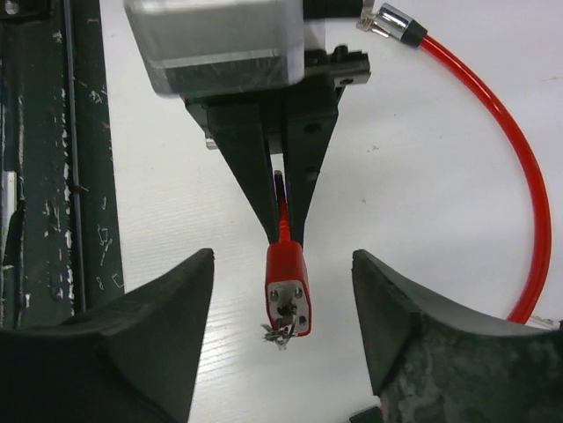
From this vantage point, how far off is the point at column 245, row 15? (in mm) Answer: 77 mm
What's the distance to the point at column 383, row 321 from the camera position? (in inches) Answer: 4.2 in
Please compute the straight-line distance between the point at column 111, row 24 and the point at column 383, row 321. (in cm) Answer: 44.6 cm
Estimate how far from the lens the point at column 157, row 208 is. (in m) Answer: 0.331 m
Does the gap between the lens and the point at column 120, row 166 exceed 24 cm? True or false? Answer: true
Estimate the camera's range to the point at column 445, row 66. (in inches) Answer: 15.6 in
